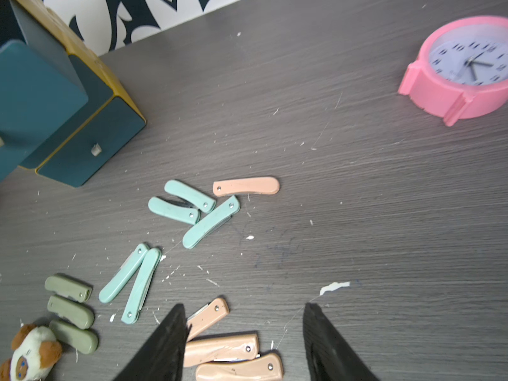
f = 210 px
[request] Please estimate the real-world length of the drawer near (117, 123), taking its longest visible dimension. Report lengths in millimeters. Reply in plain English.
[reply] I'd guess 177 mm.
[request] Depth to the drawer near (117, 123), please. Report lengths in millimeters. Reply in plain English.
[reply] About 384 mm.
